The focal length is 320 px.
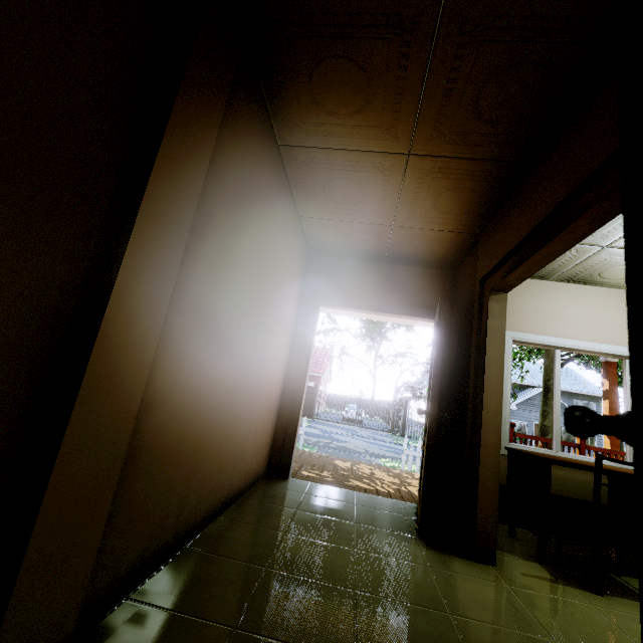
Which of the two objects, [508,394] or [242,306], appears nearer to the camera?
[242,306]

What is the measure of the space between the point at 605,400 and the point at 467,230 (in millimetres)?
5576

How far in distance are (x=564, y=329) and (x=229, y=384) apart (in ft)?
12.6

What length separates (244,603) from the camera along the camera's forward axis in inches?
58.7

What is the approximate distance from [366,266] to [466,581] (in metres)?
3.23

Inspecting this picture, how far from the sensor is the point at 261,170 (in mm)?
2250

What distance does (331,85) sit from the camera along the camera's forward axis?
195 cm

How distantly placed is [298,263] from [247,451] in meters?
2.09

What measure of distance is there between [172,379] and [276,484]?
239 cm

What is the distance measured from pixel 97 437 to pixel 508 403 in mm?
3902

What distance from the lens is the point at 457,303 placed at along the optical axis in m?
3.79

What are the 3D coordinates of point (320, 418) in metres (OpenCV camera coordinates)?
(-0.04, 7.82, 25.94)

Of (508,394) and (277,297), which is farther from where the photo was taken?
(508,394)

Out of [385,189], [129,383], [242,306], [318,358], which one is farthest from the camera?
[318,358]

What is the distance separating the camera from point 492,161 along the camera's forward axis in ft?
7.55

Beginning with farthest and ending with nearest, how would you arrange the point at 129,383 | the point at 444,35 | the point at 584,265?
the point at 584,265, the point at 444,35, the point at 129,383

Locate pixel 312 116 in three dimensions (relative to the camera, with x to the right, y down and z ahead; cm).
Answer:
(-6, -140, 219)

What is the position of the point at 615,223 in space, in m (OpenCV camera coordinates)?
(2.49, -0.83, 2.72)

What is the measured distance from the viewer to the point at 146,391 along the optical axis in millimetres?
1345

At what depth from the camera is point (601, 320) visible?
148 inches

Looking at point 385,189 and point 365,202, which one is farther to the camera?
point 365,202

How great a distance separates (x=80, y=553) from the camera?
3.45ft

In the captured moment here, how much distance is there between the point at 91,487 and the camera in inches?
41.7
